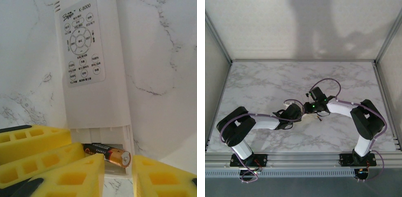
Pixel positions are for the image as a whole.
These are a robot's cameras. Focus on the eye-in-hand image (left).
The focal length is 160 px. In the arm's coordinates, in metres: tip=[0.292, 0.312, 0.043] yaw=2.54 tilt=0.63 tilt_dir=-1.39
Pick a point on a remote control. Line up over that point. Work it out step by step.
Remote control: at (101, 103)
Where the gripper would land: (125, 157)
Error right in the picture: about -0.020 m
Error up in the picture: about 0.034 m
Picture right, in the arm's axes = (cos(yaw), sin(yaw)) = (cos(2.54), sin(2.54)) = (-0.824, 0.566)
Picture up, in the arm's axes = (-sin(yaw), cos(yaw)) = (-0.566, -0.824)
Move = error right * picture right + error up * picture up = -0.020 * (-0.824, 0.566) + 0.034 * (-0.566, -0.824) = (-0.003, -0.039) m
Goal = tip + move = (0.292, 0.312) + (-0.003, -0.039) = (0.289, 0.273) m
Distance to move = sqrt((-0.003)^2 + (-0.039)^2) = 0.039 m
Already lined up (within 0.02 m)? 0.039 >= 0.02, so no
